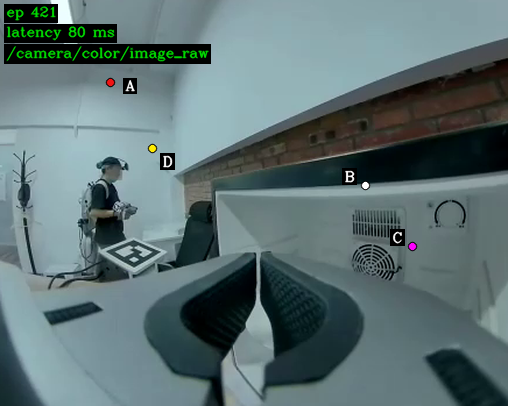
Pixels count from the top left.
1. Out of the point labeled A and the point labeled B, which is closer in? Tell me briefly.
The nearer one is the point labeled B.
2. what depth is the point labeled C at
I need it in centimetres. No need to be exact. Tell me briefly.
Roughly 22 centimeters from the viewpoint.
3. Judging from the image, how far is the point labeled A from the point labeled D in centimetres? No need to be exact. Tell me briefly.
~127 centimeters
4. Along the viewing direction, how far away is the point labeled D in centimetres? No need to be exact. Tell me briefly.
Roughly 237 centimeters.
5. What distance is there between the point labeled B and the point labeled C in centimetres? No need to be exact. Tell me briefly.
My estimate is 23 centimeters.
